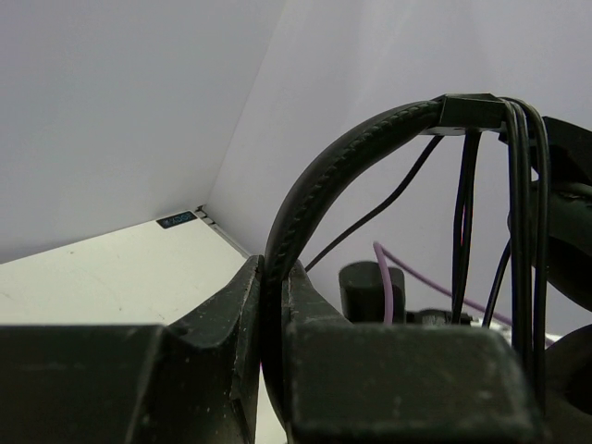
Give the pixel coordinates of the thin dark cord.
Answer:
(518, 231)

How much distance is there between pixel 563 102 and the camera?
56.8cm

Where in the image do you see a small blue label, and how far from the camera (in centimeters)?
(176, 219), 89.0 centimeters

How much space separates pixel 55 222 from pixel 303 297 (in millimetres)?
688

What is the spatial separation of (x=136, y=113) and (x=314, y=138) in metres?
0.362

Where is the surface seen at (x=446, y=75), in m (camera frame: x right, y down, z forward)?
(0.280, -0.267, 0.640)

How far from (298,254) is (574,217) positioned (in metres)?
0.112

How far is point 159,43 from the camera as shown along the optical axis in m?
0.584

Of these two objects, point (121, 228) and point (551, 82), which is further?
point (121, 228)

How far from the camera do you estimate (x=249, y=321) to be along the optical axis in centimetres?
8.6

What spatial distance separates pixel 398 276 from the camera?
391mm

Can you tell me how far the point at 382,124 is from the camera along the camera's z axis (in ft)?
0.396

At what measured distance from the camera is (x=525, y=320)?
12.4 centimetres

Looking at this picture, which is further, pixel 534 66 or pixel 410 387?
pixel 534 66

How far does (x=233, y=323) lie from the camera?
8.0cm

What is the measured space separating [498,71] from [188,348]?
71.9 cm

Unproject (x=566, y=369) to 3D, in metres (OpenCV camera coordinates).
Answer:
(0.117, 0.061, 0.151)

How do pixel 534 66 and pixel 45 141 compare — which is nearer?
pixel 45 141

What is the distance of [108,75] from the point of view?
550 millimetres
